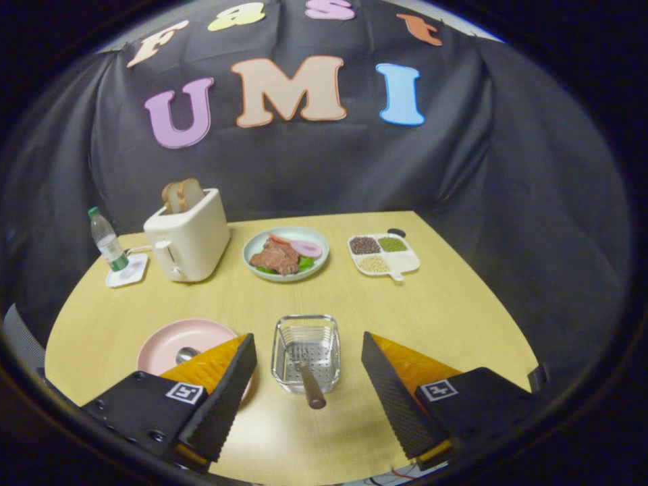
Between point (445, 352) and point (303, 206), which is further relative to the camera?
point (303, 206)

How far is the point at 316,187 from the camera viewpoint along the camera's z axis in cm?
73.6

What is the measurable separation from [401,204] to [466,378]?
762 mm

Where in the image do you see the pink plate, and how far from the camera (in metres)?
(179,341), 0.282 metres

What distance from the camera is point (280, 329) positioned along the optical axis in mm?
247

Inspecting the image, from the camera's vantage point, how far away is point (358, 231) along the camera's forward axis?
2.081 ft

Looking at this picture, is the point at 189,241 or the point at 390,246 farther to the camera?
the point at 390,246

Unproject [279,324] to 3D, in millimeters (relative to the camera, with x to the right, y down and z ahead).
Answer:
(-52, 112, 245)

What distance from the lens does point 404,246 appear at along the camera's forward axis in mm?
535

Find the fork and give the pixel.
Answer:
(308, 378)

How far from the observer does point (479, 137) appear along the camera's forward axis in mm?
571

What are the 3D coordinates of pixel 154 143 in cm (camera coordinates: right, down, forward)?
(-60.4, -42.8, 53.8)

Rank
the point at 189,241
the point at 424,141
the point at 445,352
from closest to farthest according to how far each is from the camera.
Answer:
1. the point at 445,352
2. the point at 189,241
3. the point at 424,141

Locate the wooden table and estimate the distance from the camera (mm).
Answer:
(450, 317), 351 mm

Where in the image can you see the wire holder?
(307,351)

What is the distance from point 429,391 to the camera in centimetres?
5.9

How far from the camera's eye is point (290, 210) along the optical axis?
0.775 m

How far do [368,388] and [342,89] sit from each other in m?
0.846

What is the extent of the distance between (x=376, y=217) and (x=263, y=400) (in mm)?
654

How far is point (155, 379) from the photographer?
0.055 m

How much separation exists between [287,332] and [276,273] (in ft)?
0.651
